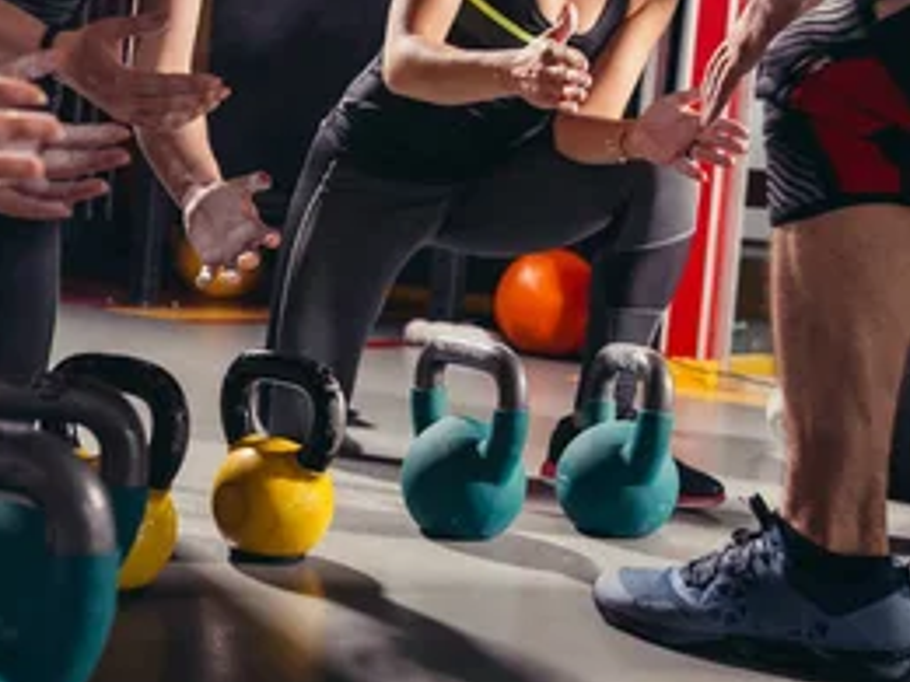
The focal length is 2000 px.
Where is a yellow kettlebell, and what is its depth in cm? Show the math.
Location: (159, 452)
Edge pixels: (131, 354), (159, 575)
Apparent size = √((159 − 131)² + (575 − 354)²) = 223 px
Physical size ≈ 20.4 cm
Depth = focal length × physical size ÷ apparent size = 2000 × 20.4 ÷ 223 = 183.0 cm
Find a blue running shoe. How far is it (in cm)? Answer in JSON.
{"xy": [771, 610], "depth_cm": 172.7}
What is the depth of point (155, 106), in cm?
158.7
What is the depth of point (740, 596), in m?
1.747
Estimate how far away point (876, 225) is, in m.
1.687
